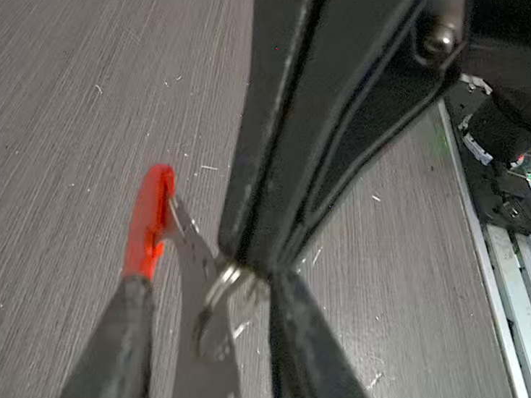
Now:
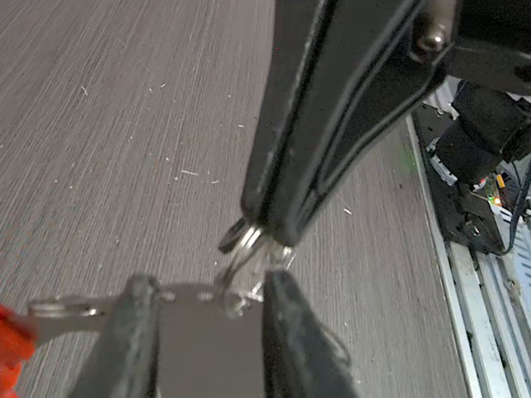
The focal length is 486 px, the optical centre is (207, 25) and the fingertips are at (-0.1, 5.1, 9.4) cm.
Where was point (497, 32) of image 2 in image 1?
[517, 28]
